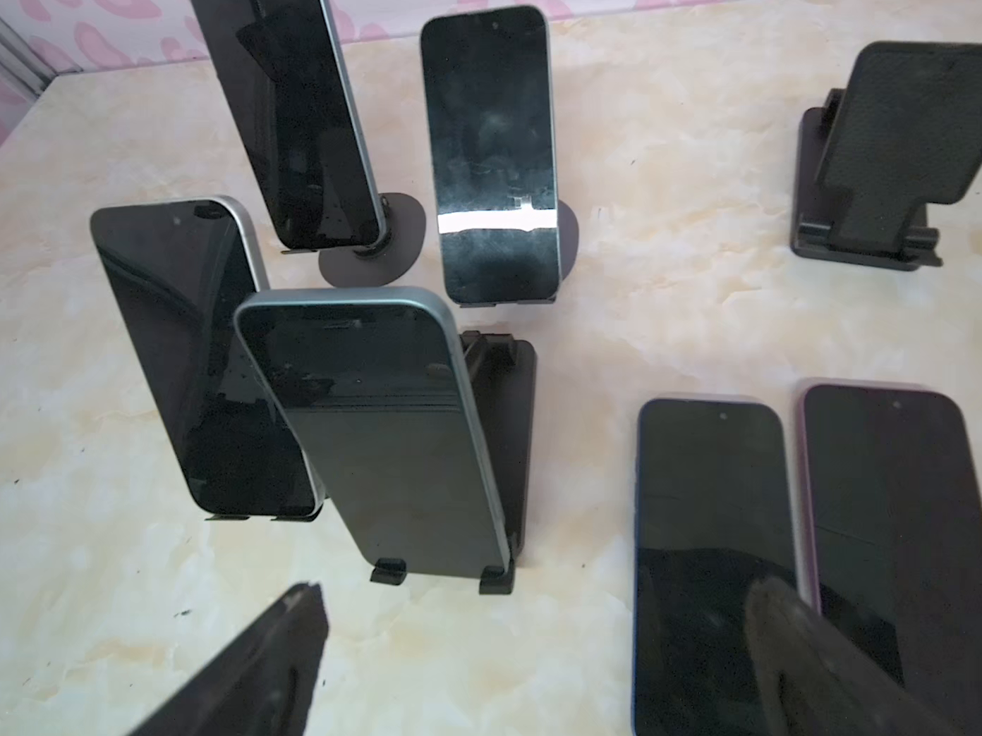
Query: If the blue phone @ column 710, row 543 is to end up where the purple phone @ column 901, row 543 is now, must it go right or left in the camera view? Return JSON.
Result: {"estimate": "right"}
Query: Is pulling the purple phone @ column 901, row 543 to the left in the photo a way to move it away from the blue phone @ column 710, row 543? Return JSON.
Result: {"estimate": "no"}
